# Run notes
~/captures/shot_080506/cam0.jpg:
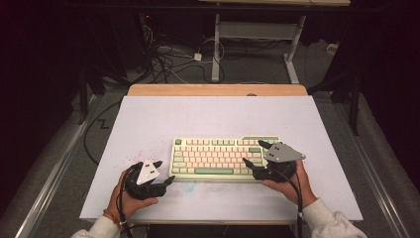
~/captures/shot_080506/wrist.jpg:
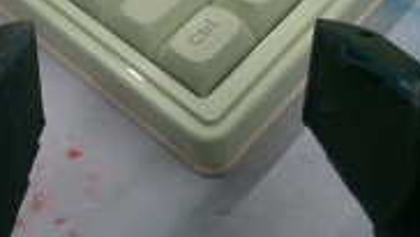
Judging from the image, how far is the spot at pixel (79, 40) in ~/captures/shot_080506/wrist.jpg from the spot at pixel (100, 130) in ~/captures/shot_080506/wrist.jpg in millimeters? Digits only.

29

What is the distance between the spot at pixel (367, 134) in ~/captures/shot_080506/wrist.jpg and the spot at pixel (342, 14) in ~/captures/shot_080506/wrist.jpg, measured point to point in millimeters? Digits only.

62

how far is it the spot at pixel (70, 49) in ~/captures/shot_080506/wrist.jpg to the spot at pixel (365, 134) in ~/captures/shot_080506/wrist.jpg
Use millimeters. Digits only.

93

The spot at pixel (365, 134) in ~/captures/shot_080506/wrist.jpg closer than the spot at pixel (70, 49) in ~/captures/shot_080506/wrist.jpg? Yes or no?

yes

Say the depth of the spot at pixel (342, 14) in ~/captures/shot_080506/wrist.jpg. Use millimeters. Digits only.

144

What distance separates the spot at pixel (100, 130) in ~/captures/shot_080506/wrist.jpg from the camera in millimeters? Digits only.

152

